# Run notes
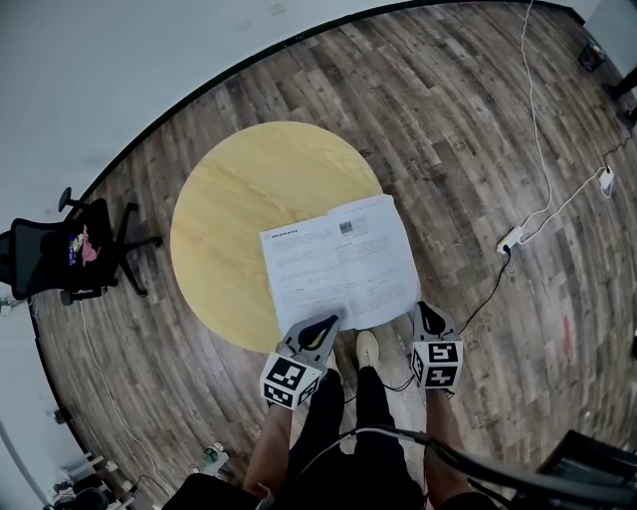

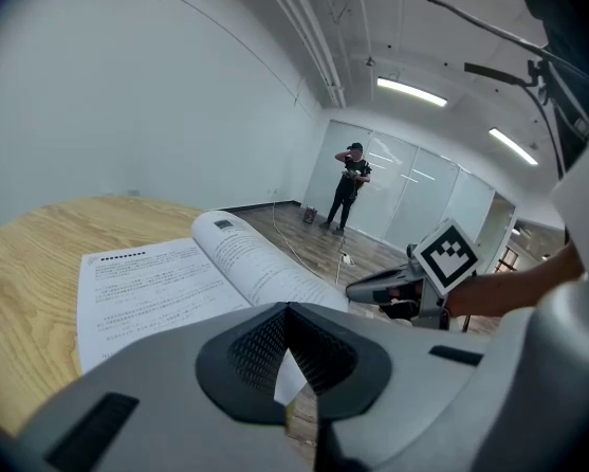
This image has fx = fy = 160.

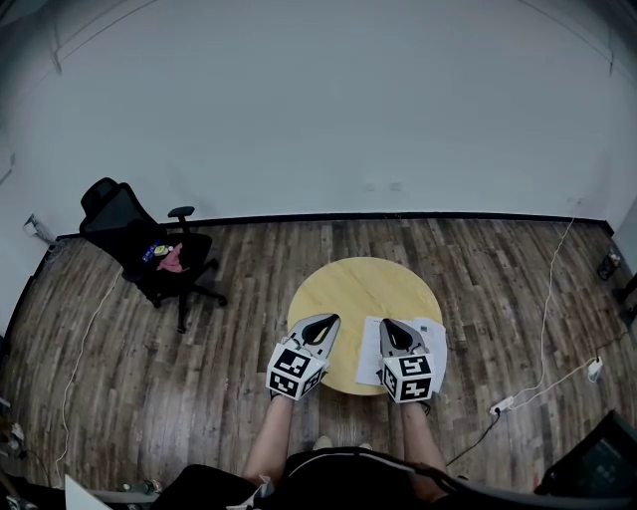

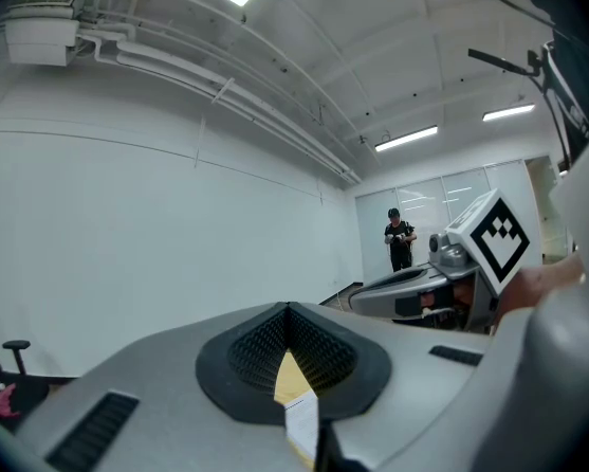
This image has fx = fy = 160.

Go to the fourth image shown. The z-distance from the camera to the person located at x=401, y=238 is 2.37 meters.
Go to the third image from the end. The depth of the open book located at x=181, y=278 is 0.16 meters.
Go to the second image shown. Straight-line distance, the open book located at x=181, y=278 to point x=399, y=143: 4.15 meters.
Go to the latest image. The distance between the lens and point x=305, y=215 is 2.66 meters.
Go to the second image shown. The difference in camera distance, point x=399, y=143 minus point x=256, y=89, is 1.36 meters.
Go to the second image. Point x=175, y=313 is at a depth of 0.13 meters.
